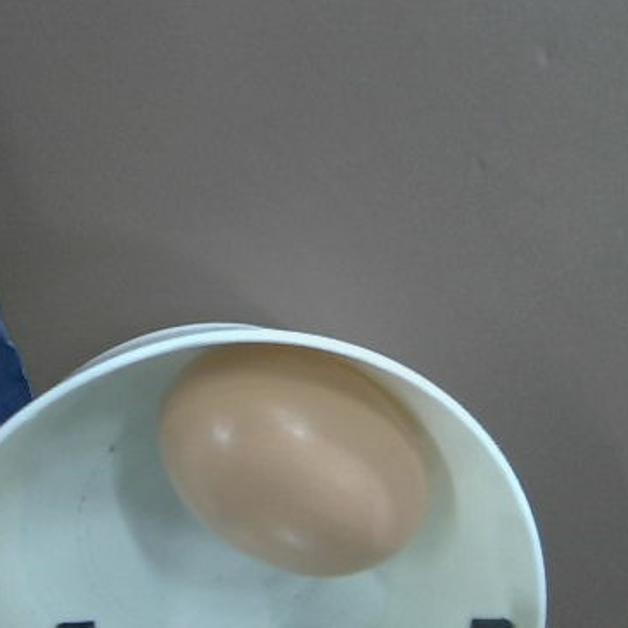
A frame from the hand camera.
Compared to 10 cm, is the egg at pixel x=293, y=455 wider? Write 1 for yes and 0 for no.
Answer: 0
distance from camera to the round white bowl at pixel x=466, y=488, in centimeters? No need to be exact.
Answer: 17 cm
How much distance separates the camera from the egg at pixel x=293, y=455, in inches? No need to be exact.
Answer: 6 in
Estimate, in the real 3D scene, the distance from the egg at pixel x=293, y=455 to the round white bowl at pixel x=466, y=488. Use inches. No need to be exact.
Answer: 2 in
